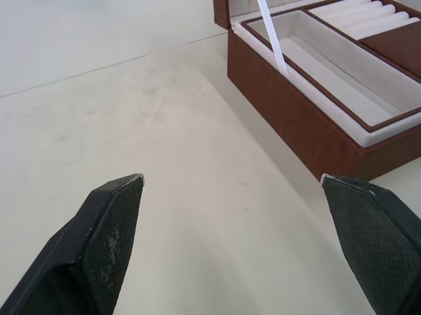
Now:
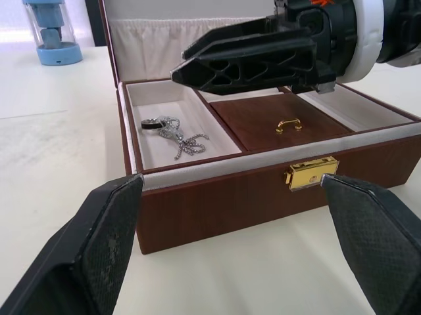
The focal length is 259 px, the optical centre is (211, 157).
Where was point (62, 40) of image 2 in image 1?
out of view
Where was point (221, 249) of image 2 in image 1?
[401, 185]
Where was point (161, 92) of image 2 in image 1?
[276, 30]
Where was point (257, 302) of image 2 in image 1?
out of view
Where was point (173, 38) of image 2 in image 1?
out of view
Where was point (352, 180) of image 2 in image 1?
on the gripper
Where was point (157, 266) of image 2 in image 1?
hidden
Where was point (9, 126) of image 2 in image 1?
[95, 85]
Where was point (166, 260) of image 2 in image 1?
hidden
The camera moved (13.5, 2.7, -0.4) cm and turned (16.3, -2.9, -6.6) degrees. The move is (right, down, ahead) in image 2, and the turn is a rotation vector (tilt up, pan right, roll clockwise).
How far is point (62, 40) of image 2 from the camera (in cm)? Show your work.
Same point in image 1: out of view, so can't triangulate
Depth by eye ≈ 55.8 cm
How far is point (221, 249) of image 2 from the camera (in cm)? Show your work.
Same point in image 1: (401, 185)
Lens distortion: small
Without the rotation = (401, 185) rotated by (-16.3, 2.9, 6.6) degrees = (431, 293)
Parallax in x = 431 − 221 = 210 px
Pixels from centre = 431 − 211 = 220 px
Depth = (focal length × move right − pixels from centre × move ahead) ÷ parallax = (259 × 13.5 − 220 × (-0.4)) ÷ 210 = (3496.5 − (-88)) ÷ 210 = 3584.5 ÷ 210 = 17.1 cm
